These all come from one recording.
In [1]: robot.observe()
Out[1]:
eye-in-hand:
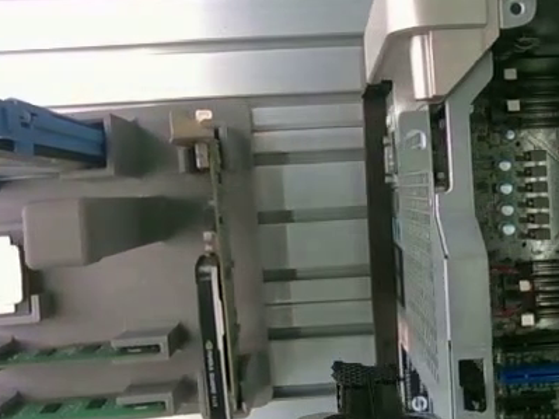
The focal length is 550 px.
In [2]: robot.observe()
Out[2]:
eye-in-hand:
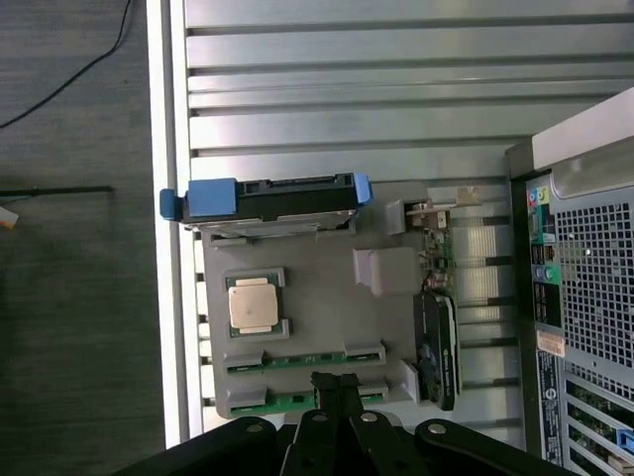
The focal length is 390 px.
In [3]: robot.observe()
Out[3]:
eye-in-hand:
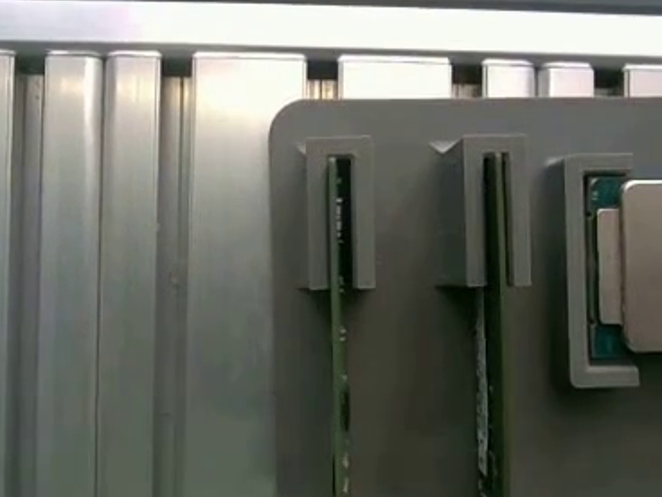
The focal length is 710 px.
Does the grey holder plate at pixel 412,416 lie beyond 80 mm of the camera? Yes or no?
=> Yes
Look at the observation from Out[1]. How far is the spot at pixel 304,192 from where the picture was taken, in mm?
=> 379
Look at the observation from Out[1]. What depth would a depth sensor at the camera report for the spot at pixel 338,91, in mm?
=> 373
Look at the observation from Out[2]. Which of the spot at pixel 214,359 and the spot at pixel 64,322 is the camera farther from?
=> spot at pixel 64,322
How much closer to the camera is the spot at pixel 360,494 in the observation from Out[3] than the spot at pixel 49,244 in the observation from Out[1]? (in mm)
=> 62
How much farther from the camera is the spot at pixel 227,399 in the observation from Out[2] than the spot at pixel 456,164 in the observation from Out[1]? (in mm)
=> 144
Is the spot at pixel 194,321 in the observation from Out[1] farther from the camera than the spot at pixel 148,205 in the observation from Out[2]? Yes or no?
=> No
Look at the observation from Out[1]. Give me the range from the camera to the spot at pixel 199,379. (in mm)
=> 376
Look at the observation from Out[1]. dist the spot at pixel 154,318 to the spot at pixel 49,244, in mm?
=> 150
